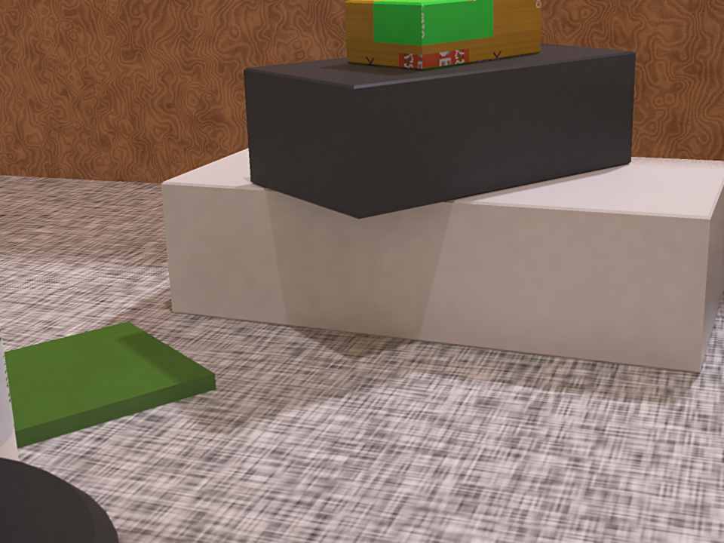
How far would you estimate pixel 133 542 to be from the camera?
259mm

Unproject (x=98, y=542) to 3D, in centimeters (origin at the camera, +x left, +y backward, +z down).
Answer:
(4.7, -19.4, 4.9)

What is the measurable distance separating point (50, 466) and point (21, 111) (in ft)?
1.347

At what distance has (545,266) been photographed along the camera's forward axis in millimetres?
353

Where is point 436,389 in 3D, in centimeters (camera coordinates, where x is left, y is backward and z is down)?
(-2.3, -33.9, 3.7)

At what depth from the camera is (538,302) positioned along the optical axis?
358 mm

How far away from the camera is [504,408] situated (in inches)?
12.77

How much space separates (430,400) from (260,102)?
12.2 cm

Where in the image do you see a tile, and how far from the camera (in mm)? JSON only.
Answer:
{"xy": [96, 380], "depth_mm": 341}

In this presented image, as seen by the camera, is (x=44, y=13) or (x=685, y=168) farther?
(x=44, y=13)

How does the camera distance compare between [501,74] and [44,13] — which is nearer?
[501,74]

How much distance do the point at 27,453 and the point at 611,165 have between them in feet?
0.746

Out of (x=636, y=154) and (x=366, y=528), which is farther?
(x=636, y=154)

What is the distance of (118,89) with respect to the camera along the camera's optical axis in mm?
631

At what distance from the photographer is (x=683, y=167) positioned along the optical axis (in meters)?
0.396

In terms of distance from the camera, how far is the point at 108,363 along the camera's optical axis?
0.355 meters

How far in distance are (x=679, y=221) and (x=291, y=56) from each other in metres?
0.307

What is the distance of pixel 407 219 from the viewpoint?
1.205ft
